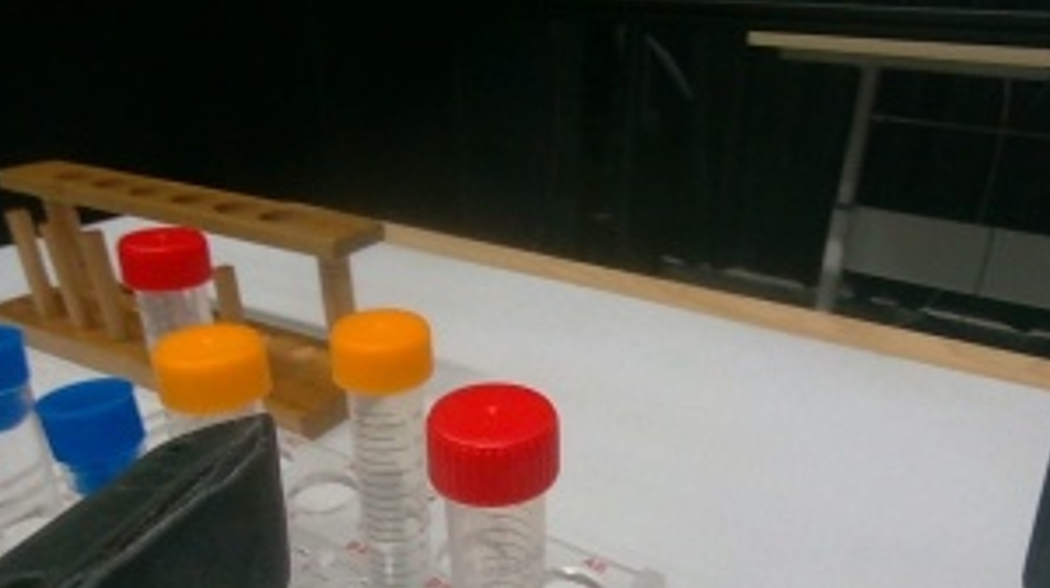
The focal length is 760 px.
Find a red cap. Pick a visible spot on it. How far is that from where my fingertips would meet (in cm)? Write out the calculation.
Where the fingertips would meet: pixel (636, 446), depth ≈ 11.2 cm
Red cap: pixel (491, 421), depth ≈ 11.7 cm
Ahead = object depth - fingertip depth = 11.7 - 11.2 = 0.5 cm
Right of the fingertips ≈ -2.2 cm
Down from the fingertips ≈ -0.3 cm
Total distance = √(ahead² + right² + down²) = √(0.5² + (-2.2)² + (-0.3)²) = 2.3 cm
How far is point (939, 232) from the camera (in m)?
1.611
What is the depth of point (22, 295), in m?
0.485
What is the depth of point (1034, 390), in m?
0.412
